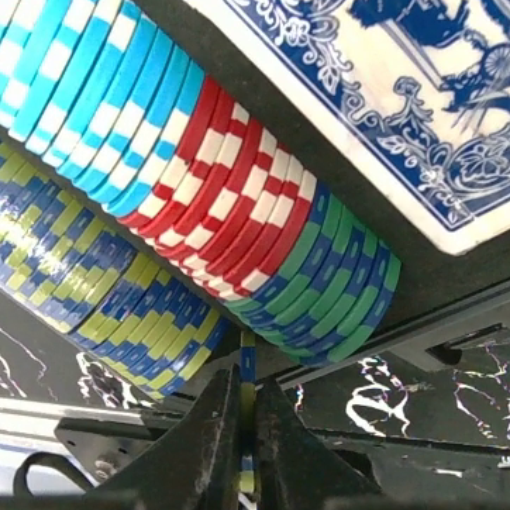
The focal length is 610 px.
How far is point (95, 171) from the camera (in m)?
0.110
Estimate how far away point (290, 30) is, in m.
0.089
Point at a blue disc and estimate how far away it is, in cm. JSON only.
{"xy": [107, 92], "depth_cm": 10.2}
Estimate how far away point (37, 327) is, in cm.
30.0
